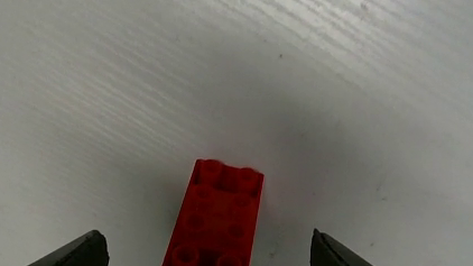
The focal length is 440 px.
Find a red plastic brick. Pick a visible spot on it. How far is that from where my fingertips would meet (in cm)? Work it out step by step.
Where the fingertips would meet: at (208, 241), depth ≈ 14.9 cm
Red plastic brick: at (207, 258), depth ≈ 16.7 cm
Ahead = object depth − fingertip depth = 16.7 − 14.9 = 1.8 cm
Right of the fingertips ≈ -0.1 cm
Down from the fingertips ≈ 0.8 cm
Straight-line distance = √(ahead² + right² + down²) = √(1.8² + (-0.1)² + 0.8²) = 2.0 cm
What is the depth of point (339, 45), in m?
0.182
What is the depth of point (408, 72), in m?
0.183
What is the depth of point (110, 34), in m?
0.188
